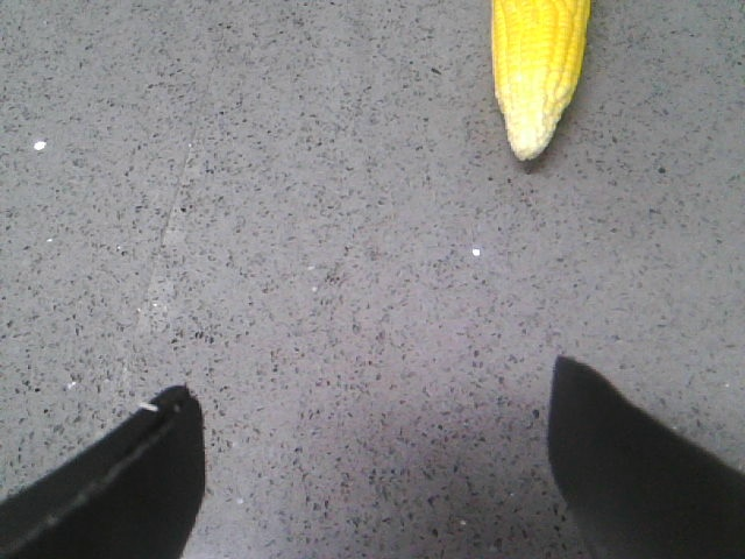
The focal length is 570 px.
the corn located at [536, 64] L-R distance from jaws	7.4 centimeters to the right.
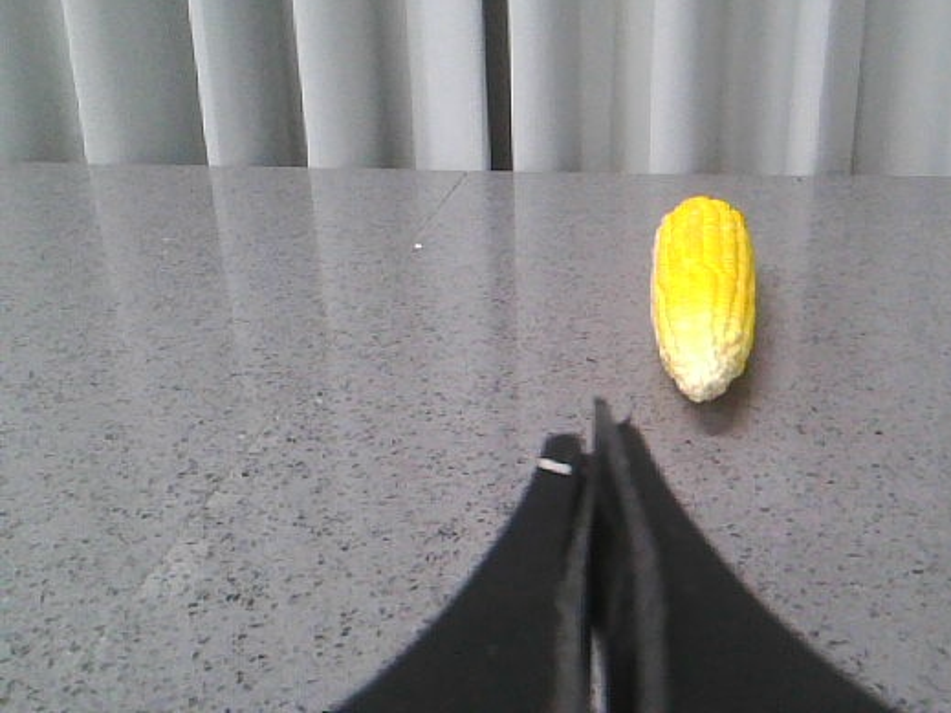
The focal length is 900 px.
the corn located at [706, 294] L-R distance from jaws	4.8 centimeters to the right.
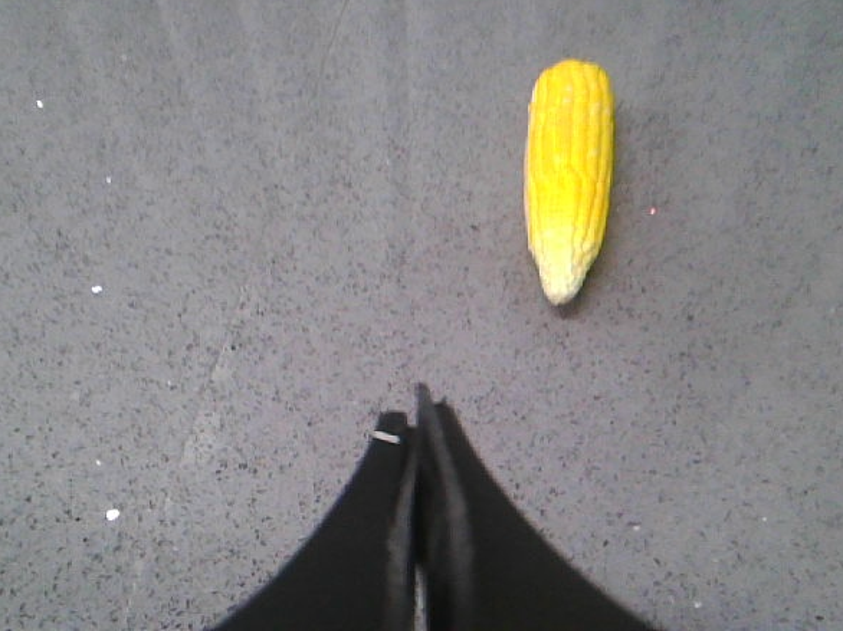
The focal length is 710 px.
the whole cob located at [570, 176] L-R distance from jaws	8.3 centimeters to the right.
